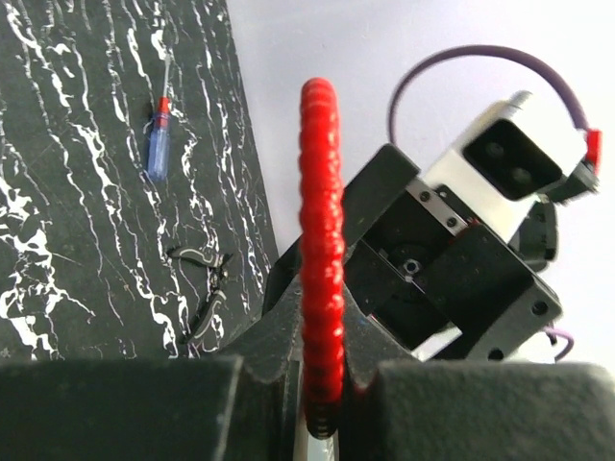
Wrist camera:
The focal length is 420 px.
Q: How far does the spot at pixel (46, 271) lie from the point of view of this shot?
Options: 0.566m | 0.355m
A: 0.355m
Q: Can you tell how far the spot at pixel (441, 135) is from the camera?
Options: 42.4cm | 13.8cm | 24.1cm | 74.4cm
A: 74.4cm
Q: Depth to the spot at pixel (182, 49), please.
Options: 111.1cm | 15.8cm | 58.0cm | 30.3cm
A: 58.0cm
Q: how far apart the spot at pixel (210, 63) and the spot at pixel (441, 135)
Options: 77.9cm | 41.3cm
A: 41.3cm
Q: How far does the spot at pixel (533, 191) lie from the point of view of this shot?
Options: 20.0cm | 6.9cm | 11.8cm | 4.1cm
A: 20.0cm
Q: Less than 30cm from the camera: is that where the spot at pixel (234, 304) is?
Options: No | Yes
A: No
